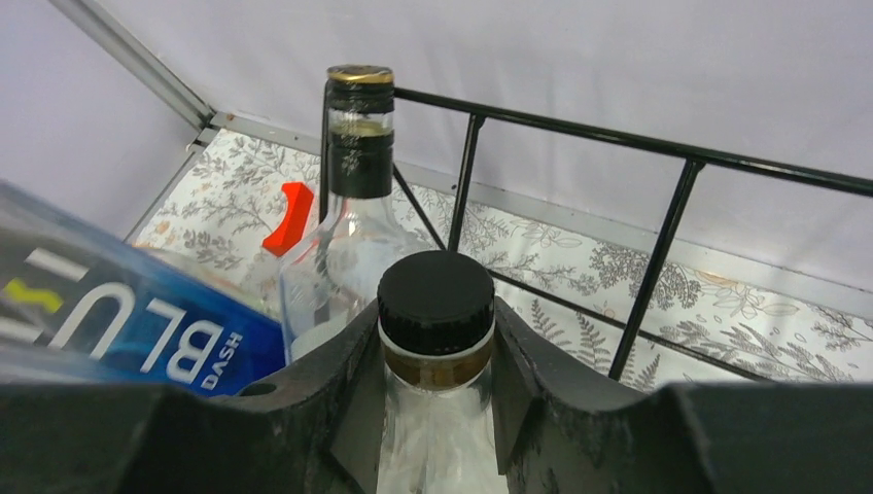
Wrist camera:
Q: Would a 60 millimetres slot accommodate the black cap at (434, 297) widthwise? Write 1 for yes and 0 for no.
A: 1
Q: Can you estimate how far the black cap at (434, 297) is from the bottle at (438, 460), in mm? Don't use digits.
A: Seventy-seven millimetres
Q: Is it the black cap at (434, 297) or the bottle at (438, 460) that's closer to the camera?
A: The black cap
